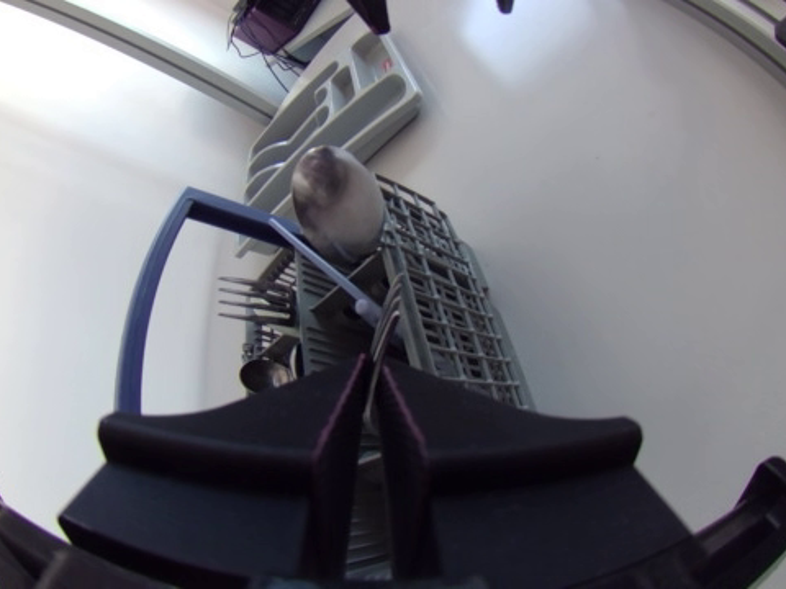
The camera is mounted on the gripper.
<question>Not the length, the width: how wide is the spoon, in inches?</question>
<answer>The spoon measures 1.5 inches across.</answer>
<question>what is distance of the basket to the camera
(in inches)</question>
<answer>From the viewpoint of this photo, the basket is 7.8 inches away.</answer>
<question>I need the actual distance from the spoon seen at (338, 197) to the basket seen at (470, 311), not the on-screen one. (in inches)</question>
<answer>distance from the spoon to the basket is roughly 4.1 inches</answer>
